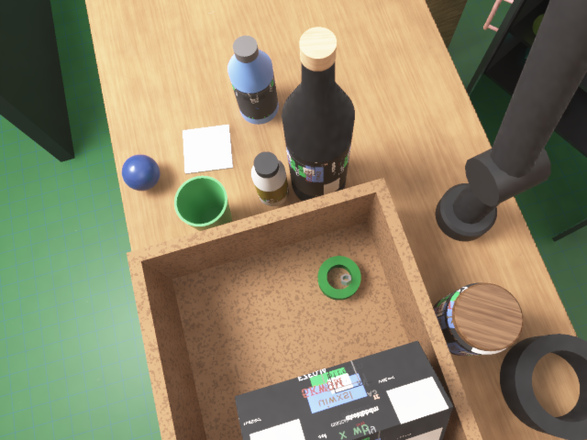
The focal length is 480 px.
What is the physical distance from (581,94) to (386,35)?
4.260 ft

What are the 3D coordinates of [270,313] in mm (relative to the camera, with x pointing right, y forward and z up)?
(-30, 616, -122)

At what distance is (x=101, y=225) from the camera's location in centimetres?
164.8

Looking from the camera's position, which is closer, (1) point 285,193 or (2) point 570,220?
(1) point 285,193

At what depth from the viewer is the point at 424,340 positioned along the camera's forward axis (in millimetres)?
513

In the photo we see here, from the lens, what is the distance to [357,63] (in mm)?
722

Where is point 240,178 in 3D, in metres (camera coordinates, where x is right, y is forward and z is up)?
(-0.075, 0.677, 0.059)

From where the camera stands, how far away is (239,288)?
0.628 m

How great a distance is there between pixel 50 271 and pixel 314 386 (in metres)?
1.431

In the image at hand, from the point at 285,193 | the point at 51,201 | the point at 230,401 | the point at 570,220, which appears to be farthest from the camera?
the point at 51,201

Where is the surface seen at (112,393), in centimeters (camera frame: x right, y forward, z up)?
(-56.5, 148.3, -54.2)

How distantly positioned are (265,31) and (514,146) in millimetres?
463

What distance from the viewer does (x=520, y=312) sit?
1.616ft

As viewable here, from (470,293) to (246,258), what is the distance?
288 millimetres

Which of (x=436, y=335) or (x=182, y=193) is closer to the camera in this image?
(x=436, y=335)

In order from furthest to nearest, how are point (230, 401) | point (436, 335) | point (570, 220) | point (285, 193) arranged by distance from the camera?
1. point (570, 220)
2. point (285, 193)
3. point (230, 401)
4. point (436, 335)

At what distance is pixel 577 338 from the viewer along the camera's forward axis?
21.49 inches

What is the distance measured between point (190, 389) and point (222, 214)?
0.212 metres

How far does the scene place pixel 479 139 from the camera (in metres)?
0.675

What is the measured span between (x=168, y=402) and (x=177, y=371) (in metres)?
0.060

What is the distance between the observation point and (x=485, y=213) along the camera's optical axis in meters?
0.563

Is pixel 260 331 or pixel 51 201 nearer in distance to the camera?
pixel 260 331

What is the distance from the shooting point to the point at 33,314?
1.568m
